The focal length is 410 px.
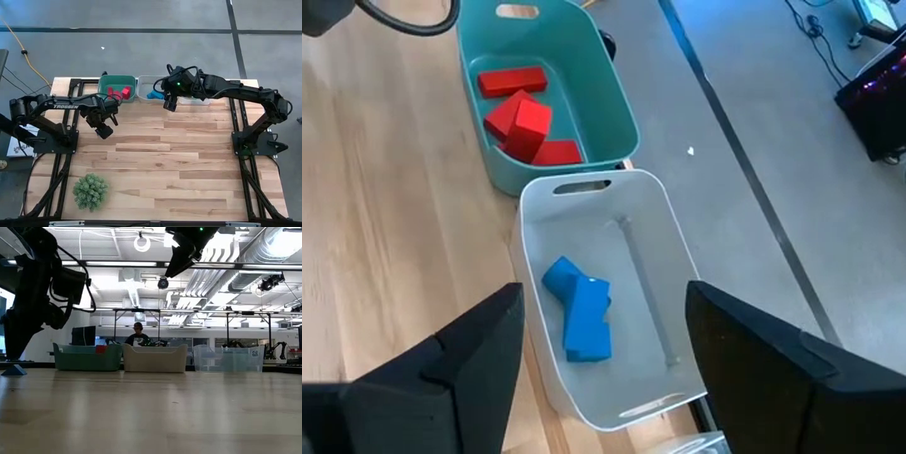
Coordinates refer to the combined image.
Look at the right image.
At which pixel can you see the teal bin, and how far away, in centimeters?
(614, 101), 42.0 centimeters

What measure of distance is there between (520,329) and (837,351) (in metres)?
0.065

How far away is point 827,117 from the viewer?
2.420 metres

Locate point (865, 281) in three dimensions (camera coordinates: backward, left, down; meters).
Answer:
(-1.958, -1.191, 0.251)

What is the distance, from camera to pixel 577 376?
36.5 cm

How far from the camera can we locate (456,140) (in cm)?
40.9

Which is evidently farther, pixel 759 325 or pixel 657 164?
pixel 657 164

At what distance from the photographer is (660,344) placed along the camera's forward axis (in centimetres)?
40.2

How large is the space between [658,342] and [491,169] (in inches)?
9.13

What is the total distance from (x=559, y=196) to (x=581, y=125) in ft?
0.435

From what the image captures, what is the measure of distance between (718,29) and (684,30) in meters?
0.264

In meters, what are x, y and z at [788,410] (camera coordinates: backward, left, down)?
(-0.066, -0.029, 0.029)

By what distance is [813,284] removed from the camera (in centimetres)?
181.1

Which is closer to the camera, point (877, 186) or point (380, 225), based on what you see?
point (380, 225)

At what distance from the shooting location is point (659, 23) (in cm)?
215.2

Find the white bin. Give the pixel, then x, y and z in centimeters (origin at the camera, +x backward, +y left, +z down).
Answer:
(664, 240), at (-38.6, -5.6, 1.2)

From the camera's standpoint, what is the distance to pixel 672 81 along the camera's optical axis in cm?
199.4

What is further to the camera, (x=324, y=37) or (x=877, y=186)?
(x=877, y=186)

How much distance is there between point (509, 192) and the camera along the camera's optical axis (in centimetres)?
39.5
